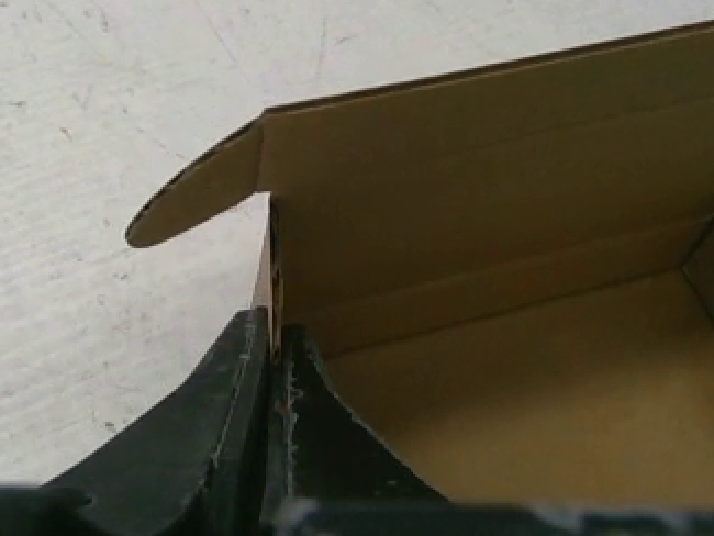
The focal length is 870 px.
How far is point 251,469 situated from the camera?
0.09 meters

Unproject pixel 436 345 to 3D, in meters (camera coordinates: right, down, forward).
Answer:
(0.019, 0.019, 0.217)

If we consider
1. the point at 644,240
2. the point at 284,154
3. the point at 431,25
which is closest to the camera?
the point at 284,154

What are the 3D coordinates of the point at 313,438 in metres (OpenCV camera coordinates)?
(-0.005, 0.018, 0.092)

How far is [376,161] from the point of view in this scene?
12.4cm

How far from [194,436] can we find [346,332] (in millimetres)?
109

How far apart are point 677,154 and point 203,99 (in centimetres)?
14.1

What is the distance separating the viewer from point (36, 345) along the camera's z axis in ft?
0.69

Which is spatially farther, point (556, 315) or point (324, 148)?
point (556, 315)

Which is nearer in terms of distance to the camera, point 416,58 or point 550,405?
point 550,405

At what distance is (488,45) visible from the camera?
27.3cm

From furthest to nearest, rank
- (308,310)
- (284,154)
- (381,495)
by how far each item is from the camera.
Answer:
(308,310) > (284,154) > (381,495)

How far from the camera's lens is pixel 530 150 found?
13.7 centimetres

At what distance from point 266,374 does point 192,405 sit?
0.054 ft

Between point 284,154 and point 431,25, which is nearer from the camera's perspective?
point 284,154

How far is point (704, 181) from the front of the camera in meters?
0.18

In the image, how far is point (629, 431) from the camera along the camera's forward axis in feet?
0.70

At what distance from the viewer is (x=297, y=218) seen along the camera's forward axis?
0.439 feet

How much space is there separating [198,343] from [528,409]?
83mm

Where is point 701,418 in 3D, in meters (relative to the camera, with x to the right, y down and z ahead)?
(0.084, 0.037, 0.218)

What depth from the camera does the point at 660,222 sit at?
0.20 metres

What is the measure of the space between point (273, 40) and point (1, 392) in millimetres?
131
